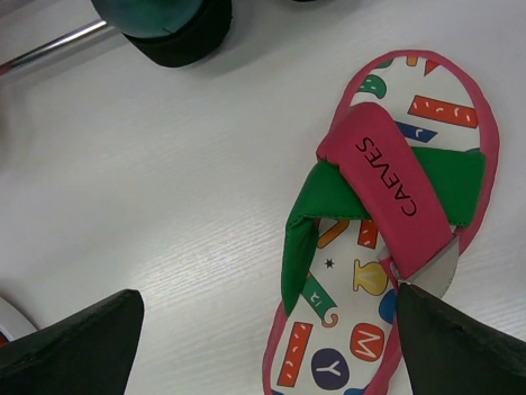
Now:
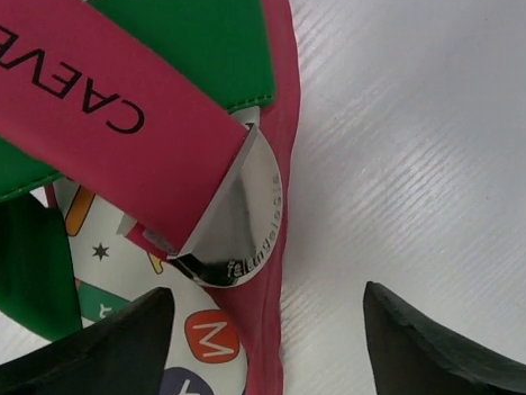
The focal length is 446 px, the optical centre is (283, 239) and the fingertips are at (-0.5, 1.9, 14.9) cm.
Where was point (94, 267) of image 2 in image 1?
[321, 270]
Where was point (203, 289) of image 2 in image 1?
[379, 312]
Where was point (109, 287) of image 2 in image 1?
[324, 285]
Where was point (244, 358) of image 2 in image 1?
[379, 364]
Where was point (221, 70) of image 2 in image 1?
[452, 201]
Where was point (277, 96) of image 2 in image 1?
[471, 225]
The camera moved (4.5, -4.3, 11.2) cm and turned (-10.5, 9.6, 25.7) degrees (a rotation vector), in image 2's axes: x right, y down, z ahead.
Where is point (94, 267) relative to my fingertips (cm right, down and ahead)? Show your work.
Match in image 1: (321, 270)
Lens distortion: small
Corrected for the turn = (321, 270) rotated by (10.5, -9.6, -25.7) degrees = (240, 187)
Disparity in x = 240 − 94 = 146 px
Pixels from centre = 240 − 283 = -43 px
Depth = (focal length × move right − pixels from centre × move ahead) / disparity = (446 × 4.5 − (-43) × 11.2) / 146 = (2007 − (-481.6)) / 146 = 2488.6 / 146 = 17.0 cm
Right of the camera = (x − centre x) × depth / focal length = (94 − 283) × 17.0 / 446 = -7.2 cm
Down from the camera = (y − centre y) × depth / focal length = (267 − 239) × 17.0 / 446 = 1.1 cm
From the fingertips = (right, down, depth) − fingertips = (-7.2, 1.1, 17.0) − (-0.5, 1.9, 14.9) = (-6.7, -0.8, 2.1) cm
Would the fingertips close on that exact spot? no
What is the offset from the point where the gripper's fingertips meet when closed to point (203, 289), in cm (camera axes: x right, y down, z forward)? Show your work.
Match in image 1: (379, 312)
Lens distortion: small
Corrected for the turn = (379, 312) rotated by (10.5, -9.6, -25.7) degrees = (308, 200)
Disparity in x = 308 − 203 = 105 px
Pixels from centre = 308 − 283 = 25 px
Depth = (focal length × move right − pixels from centre × move ahead) / disparity = (446 × 4.5 − 25 × 11.2) / 105 = (2007 − 280) / 105 = 1727 / 105 = 16.4 cm
Right of the camera = (x − centre x) × depth / focal length = (203 − 283) × 16.4 / 446 = -2.9 cm
Down from the camera = (y − centre y) × depth / focal length = (289 − 239) × 16.4 / 446 = 1.8 cm
From the fingertips = (right, down, depth) − fingertips = (-2.9, 1.8, 16.4) − (-0.5, 1.9, 14.9) = (-2.4, -0.1, 1.5) cm
Would the fingertips close on that exact spot? maybe
